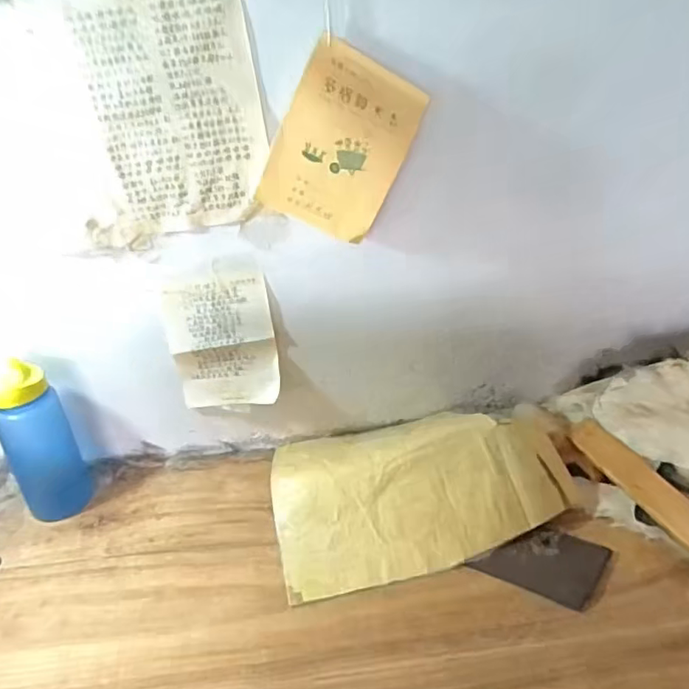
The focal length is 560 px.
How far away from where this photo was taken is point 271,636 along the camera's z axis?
0.599 meters

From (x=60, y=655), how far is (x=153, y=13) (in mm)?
662

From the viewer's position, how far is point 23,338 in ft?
2.391

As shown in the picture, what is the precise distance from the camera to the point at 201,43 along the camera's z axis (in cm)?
56.3

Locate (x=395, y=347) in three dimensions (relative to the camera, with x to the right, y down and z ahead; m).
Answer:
(0.072, 0.005, 0.786)

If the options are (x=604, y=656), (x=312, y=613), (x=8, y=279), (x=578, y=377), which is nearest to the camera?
(x=604, y=656)

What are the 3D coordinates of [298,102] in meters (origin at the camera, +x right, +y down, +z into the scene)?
(-0.047, -0.249, 0.575)

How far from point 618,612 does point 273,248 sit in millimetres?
558

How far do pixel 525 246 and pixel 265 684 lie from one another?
58.7 centimetres

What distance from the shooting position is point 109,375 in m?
0.798

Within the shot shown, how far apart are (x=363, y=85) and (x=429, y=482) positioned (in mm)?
468

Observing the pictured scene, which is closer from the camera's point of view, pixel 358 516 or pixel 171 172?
pixel 171 172

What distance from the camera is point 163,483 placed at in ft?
2.625

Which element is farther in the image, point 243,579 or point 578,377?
point 578,377

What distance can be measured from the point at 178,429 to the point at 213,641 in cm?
33.3

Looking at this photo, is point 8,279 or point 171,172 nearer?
point 171,172

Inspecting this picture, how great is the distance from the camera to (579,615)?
59.4 cm

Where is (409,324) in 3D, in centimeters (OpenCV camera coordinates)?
(8.9, -2.7, 76.7)

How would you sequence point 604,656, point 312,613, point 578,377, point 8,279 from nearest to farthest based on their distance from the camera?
point 604,656 → point 312,613 → point 8,279 → point 578,377

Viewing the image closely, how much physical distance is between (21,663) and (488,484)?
0.553 m

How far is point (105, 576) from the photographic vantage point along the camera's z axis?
674 mm

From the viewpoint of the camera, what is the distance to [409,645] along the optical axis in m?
0.585

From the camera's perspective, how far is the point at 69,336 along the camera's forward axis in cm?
75.7
